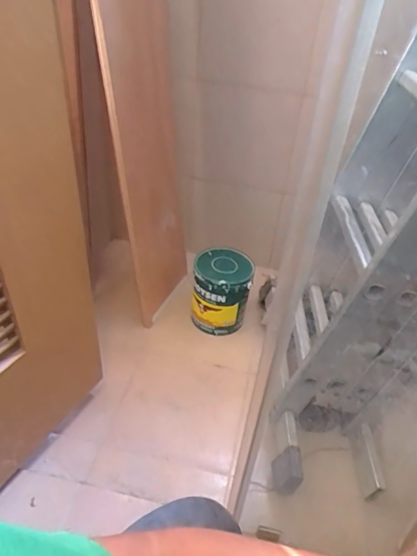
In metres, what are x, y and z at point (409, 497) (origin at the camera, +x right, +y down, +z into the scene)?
(0.432, 0.472, 0.893)

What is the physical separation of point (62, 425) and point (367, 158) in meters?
0.97

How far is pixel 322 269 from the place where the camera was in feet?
3.86

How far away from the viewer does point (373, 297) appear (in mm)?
763

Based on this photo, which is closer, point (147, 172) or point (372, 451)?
point (372, 451)

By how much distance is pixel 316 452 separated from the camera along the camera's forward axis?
3.391 ft

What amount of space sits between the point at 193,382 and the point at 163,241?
1.499ft

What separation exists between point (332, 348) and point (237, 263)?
48.6 cm

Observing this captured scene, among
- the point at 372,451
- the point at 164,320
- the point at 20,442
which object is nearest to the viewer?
the point at 20,442

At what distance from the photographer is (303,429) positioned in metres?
1.07

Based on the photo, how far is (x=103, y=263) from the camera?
1603mm

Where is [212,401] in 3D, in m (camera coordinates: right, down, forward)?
(0.011, 0.325, 1.109)

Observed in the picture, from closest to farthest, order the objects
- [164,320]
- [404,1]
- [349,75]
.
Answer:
1. [404,1]
2. [349,75]
3. [164,320]

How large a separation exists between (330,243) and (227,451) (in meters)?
0.59

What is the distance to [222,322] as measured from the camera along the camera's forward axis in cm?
131.8

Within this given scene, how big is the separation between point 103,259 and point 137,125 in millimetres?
670

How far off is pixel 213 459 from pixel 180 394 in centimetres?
19.7

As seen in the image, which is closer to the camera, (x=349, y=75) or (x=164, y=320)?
(x=349, y=75)

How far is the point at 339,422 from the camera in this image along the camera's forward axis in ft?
3.45

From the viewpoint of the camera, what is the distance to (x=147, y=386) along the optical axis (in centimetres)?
117.4

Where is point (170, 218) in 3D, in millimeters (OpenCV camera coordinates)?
(-121, -187, 1366)

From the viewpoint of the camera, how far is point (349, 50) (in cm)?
30.9

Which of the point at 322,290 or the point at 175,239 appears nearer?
the point at 322,290
